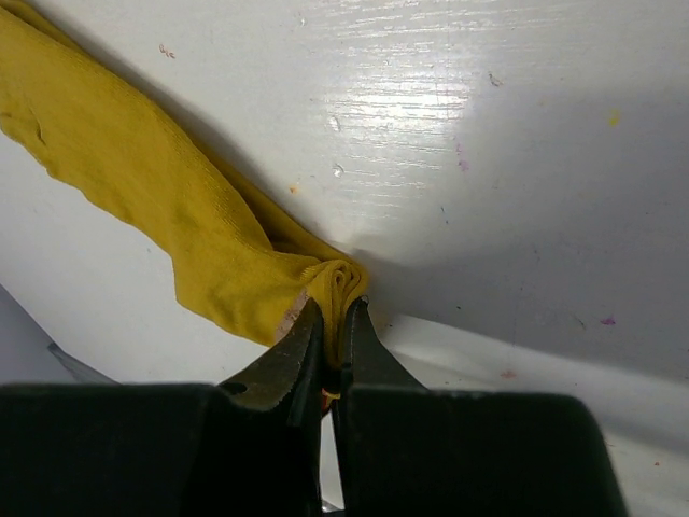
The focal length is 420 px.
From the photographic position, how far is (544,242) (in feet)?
0.331

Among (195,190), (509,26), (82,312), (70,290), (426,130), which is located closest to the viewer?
(509,26)

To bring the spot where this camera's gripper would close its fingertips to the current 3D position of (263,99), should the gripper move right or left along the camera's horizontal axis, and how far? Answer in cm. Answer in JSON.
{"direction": "left", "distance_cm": 2.0}

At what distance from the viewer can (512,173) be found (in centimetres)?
9.4

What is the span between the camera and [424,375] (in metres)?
0.161

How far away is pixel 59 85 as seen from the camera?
155 millimetres

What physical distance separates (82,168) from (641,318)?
0.215m

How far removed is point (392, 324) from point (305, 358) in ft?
0.215

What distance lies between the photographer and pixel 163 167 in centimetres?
15.1

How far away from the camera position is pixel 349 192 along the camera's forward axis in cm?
12.3

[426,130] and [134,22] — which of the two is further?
[134,22]

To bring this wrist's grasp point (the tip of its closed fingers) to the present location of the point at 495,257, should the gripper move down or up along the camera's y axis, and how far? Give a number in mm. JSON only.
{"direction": "up", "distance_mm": 18}

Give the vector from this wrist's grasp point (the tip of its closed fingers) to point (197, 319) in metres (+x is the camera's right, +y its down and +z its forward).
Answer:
(-0.085, 0.018, 0.095)

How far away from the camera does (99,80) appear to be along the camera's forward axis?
142 mm

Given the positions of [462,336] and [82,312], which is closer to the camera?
[462,336]

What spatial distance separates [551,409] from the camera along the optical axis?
0.106ft

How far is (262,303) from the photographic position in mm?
165

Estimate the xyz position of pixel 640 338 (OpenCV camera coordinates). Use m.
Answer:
(0.071, 0.020, 0.103)

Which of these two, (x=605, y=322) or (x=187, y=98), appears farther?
(x=187, y=98)

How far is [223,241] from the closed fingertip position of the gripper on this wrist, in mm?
47

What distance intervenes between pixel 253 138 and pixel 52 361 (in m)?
0.685

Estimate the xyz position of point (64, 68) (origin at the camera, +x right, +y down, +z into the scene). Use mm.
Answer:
(-101, -66, 146)

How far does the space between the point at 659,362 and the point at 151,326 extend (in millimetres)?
298

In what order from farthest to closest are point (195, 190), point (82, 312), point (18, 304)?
point (18, 304)
point (82, 312)
point (195, 190)

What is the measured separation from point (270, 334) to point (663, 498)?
0.487ft

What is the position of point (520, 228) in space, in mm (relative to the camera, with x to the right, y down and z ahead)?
(40, -7, 102)

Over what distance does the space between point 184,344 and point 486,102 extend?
262mm
